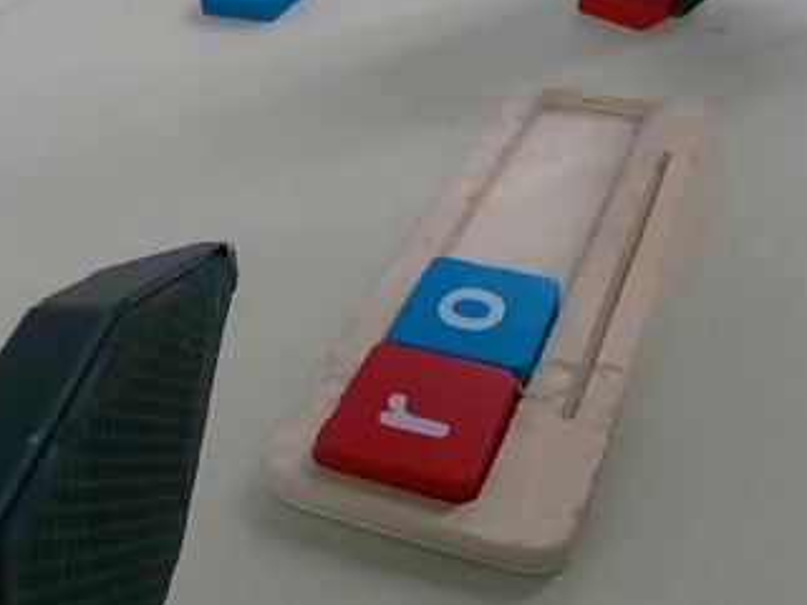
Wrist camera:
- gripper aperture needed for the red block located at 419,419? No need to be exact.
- 3 cm
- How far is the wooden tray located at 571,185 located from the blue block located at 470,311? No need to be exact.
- 7 cm
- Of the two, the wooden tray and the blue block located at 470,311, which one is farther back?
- The wooden tray
